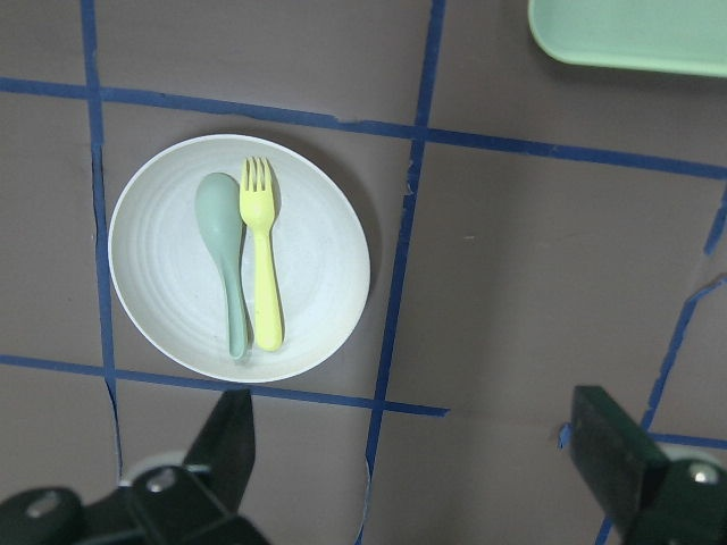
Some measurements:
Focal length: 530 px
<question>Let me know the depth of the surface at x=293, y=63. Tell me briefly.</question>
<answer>From the viewpoint of this photo, the surface at x=293, y=63 is 37.8cm away.</answer>
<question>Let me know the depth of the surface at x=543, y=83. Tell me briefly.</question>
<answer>From the viewpoint of this photo, the surface at x=543, y=83 is 37.8cm away.</answer>
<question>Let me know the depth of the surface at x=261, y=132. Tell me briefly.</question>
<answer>From the viewpoint of this photo, the surface at x=261, y=132 is 39.6cm away.</answer>
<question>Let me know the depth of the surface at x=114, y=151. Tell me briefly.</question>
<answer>From the viewpoint of this photo, the surface at x=114, y=151 is 40.1cm away.</answer>
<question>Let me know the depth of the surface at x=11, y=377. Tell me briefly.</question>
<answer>From the viewpoint of this photo, the surface at x=11, y=377 is 47.1cm away.</answer>
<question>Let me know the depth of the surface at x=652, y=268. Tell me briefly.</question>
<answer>From the viewpoint of this photo, the surface at x=652, y=268 is 42.4cm away.</answer>
